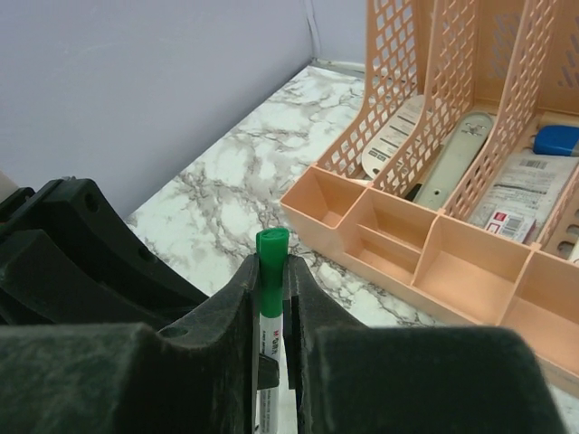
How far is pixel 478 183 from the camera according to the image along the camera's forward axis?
394 millimetres

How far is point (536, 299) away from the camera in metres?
0.328

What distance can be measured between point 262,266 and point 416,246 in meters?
0.295

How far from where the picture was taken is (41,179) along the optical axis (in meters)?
0.559

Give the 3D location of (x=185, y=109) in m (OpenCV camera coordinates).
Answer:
(-0.195, -0.201, 0.657)

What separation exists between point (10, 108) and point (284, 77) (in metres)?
0.487

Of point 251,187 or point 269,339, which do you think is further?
point 251,187

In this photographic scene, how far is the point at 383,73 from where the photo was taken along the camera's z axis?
1.529 feet

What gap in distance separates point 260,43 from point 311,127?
0.217 metres

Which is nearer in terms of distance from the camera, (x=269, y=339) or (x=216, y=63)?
(x=269, y=339)

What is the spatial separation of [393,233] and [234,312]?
354mm

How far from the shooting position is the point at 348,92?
647 millimetres

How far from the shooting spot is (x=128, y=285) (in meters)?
0.155

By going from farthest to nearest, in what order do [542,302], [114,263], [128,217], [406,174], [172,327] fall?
[128,217]
[406,174]
[542,302]
[114,263]
[172,327]

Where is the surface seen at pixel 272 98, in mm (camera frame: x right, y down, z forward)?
(-37, -244, 718)

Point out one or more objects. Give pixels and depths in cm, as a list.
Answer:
- green cap [270, 249]: 13.6 cm

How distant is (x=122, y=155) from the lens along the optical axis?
621 millimetres

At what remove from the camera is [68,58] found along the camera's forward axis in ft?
1.674
